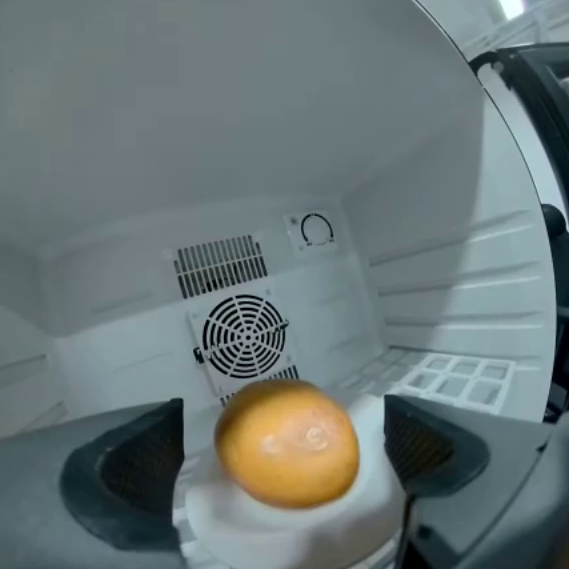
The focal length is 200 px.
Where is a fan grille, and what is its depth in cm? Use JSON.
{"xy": [243, 336], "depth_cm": 18.7}
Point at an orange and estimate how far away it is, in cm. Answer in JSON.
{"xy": [285, 443], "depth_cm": 7.6}
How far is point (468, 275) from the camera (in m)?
0.148
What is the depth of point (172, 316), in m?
0.169
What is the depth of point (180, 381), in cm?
16.6
